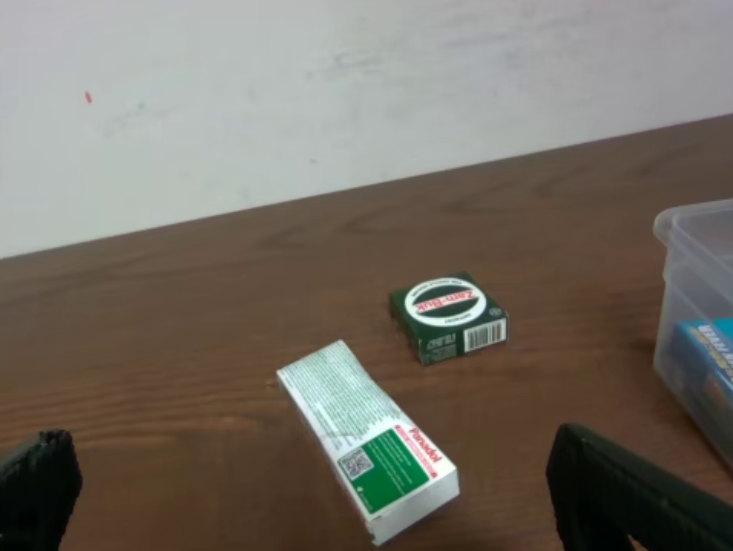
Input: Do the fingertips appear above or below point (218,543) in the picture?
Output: above
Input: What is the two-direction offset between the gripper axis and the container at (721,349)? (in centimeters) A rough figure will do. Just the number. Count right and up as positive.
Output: (21, -7)
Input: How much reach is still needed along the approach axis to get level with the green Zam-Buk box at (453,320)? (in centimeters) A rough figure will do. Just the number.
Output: 22
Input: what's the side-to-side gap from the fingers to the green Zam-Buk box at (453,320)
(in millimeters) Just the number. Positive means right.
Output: 103
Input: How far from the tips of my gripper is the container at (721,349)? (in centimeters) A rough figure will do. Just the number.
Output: 26
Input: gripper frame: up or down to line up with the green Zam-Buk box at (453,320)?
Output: down
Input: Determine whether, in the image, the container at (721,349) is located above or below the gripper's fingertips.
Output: above
